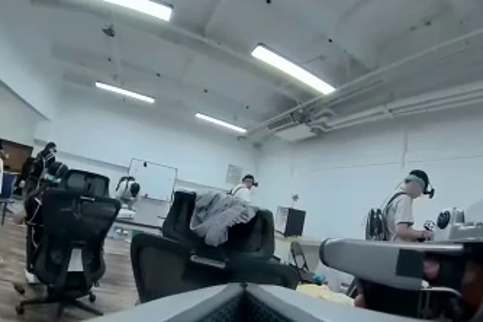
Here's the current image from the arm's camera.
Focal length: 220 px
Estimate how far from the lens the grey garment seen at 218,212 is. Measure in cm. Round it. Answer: Roughly 49 cm.
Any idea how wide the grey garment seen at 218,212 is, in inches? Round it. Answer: Roughly 5 in.
